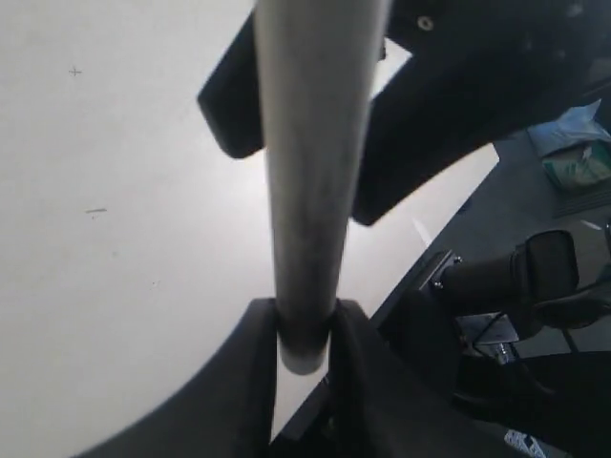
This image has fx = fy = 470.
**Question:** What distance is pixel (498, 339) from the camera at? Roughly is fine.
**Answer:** 21 inches

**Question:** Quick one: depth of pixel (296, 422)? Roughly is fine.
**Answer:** 15 inches

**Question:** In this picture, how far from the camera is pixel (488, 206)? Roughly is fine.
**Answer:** 106 inches

